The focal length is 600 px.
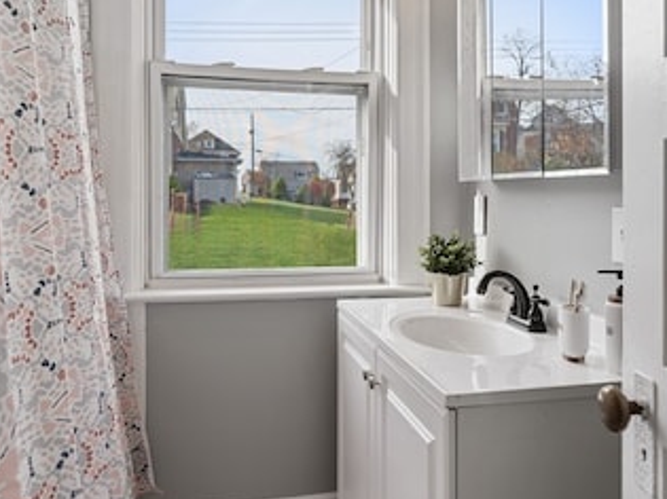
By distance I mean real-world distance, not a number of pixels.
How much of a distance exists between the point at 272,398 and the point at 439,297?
655 mm

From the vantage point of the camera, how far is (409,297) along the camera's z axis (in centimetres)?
203

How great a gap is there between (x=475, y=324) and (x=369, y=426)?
39 centimetres

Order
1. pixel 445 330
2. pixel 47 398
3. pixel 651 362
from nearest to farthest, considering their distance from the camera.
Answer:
pixel 651 362
pixel 47 398
pixel 445 330

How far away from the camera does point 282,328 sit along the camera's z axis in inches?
79.0

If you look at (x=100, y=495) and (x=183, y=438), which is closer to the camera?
(x=100, y=495)

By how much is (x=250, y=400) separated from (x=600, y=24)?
4.93ft

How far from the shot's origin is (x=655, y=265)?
28.2 inches

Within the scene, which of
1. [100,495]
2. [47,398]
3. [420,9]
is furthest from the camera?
[420,9]

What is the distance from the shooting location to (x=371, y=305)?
1.82m

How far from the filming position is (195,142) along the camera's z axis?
6.68 ft

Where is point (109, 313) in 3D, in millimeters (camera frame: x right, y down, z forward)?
(-647, 180, 1764)

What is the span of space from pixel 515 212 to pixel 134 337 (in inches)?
48.2

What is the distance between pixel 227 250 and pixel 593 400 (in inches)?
51.9

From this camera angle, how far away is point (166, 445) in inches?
77.5

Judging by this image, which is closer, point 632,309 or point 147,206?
point 632,309

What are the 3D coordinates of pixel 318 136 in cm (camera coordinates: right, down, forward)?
(-5, -41, 211)

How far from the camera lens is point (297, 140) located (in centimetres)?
210

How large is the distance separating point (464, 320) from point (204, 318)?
0.83 metres

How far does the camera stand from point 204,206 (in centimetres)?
206

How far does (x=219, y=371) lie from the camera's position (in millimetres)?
1978

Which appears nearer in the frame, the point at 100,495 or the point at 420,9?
the point at 100,495

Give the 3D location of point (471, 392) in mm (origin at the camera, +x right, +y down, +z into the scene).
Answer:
(242, 246, 1065)
